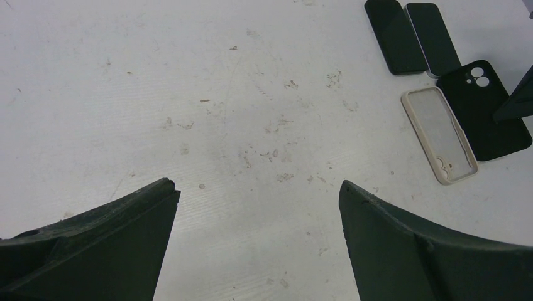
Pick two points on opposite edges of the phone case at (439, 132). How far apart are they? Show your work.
Real span ≈ 15.3 cm
Edges: (419, 89), (461, 179)
Apparent span = √((461 - 419)² + (179 - 89)²) = 99 px
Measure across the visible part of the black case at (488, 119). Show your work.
Real span ≈ 15.3 cm
Edges: (461, 68), (507, 154)
Apparent span = √((507 - 461)² + (154 - 68)²) = 98 px
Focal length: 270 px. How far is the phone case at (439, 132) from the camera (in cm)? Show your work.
Depth = focal length · real span / apparent span = 270 · 15.3 / 99 = 41.7 cm
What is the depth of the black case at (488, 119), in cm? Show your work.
Depth = focal length · real span / apparent span = 270 · 15.3 / 98 = 42.2 cm
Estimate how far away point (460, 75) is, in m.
0.438
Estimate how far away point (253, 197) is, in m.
0.325
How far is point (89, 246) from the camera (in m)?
0.077
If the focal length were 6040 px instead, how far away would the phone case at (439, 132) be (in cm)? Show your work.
Depth = focal length · real span / apparent span = 6040 · 15.3 / 99 = 933.5 cm
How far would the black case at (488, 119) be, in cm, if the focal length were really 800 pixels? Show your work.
Depth = focal length · real span / apparent span = 800 · 15.3 / 98 = 124.9 cm
